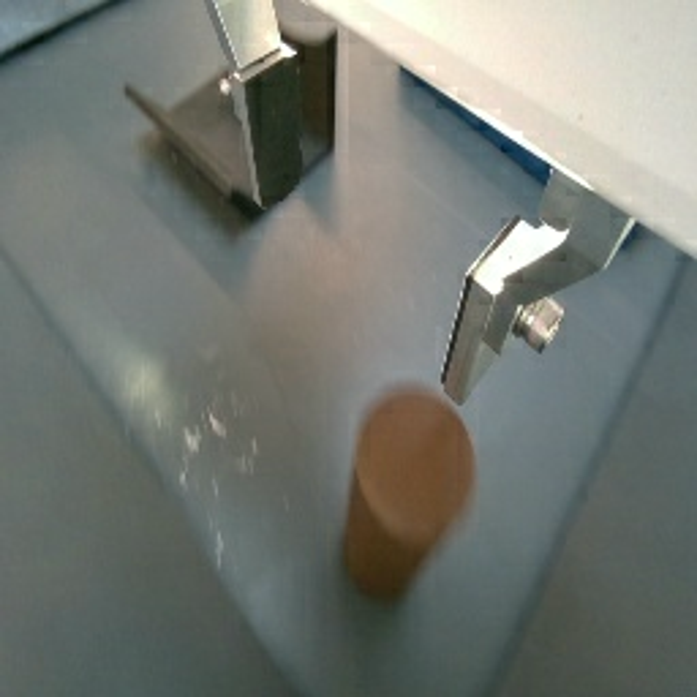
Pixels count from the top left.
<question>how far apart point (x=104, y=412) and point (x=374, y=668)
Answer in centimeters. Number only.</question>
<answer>17.5</answer>
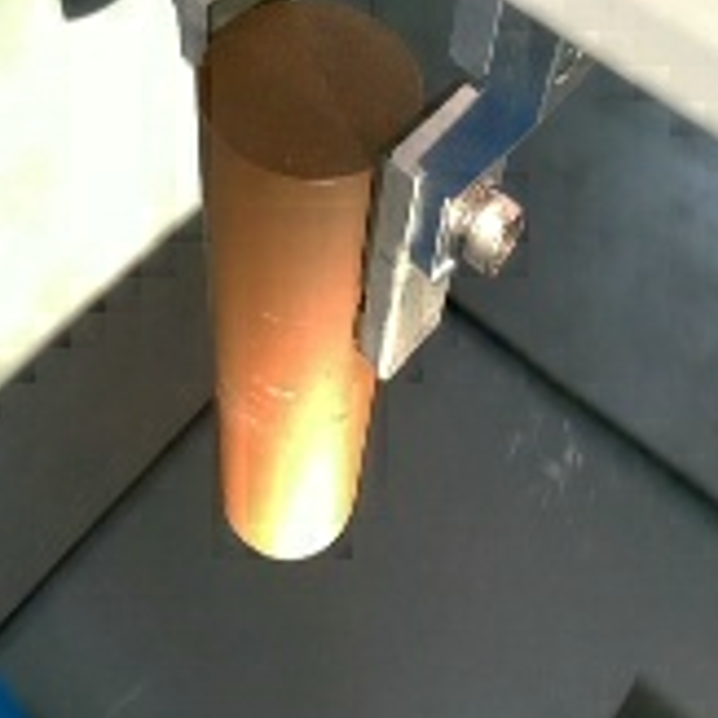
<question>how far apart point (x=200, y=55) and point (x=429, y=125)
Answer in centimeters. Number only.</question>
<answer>4.6</answer>
